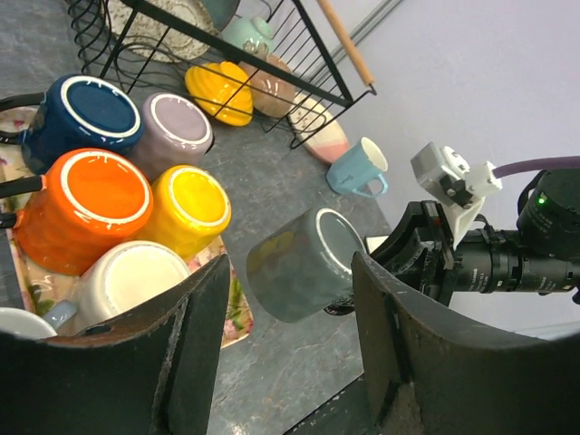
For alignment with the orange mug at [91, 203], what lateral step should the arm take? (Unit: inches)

left: 6.1 inches

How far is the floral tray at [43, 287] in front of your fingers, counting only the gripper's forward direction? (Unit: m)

around 0.065 metres

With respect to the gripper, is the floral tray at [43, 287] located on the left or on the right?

left

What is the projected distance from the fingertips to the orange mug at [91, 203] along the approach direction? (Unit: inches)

around 4.1 inches

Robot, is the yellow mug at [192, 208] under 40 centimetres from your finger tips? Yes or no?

yes

